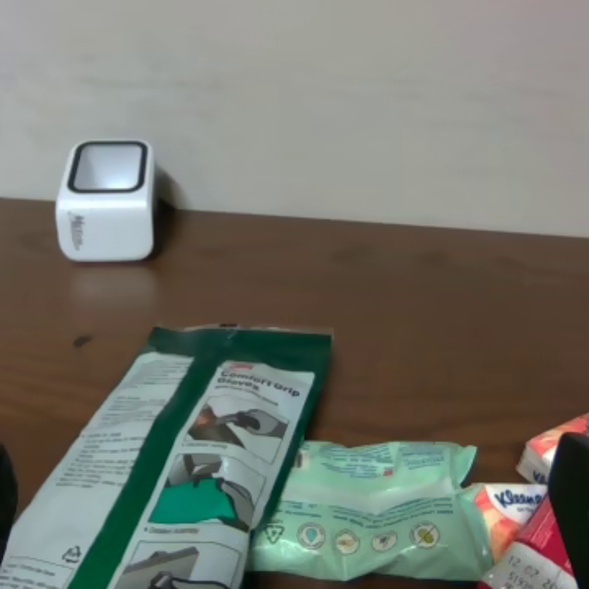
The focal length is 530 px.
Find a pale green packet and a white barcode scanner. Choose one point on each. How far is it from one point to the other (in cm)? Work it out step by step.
Pale green packet: at (373, 516), depth ≈ 25.9 cm
White barcode scanner: at (105, 198), depth ≈ 48.9 cm
Offset in the image plane ≈ 28.2 cm
Depth offset = 48.9 − 25.9 = 23.0 cm
Distance = √(offset in the image plane² + depth offset²) = √(28.2² + 23.0²) = 36.4 cm
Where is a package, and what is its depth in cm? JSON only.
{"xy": [156, 498], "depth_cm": 25.4}
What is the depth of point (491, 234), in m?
0.598
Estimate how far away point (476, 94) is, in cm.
53.3
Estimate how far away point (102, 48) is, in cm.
55.2
